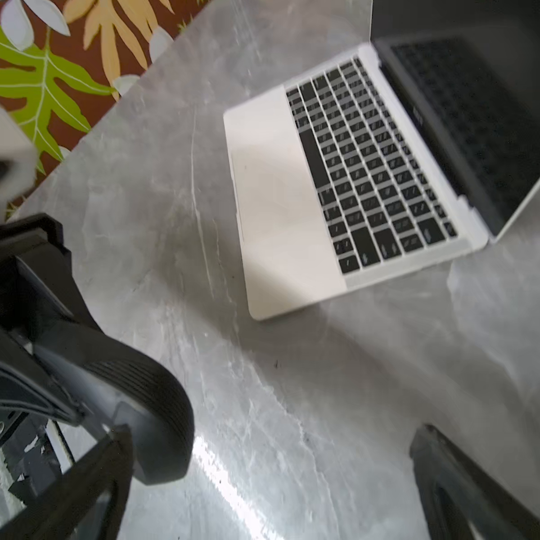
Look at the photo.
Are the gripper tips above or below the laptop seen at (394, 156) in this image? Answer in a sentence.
In the image, the gripper tips are below the laptop seen at (394, 156).

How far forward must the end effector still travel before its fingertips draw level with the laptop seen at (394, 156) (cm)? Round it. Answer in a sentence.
Depth-wise, along the approach, the laptop seen at (394, 156) lies in front of the fingers by 26 cm.

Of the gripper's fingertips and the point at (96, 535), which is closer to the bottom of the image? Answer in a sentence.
The point at (96, 535) is nearer the bottom of the image than the gripper's fingertips.

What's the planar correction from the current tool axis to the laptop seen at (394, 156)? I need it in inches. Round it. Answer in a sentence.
The sideways and vertical offset from the gripper's axis to the laptop seen at (394, 156) is 5 in to the right and 2 in up.

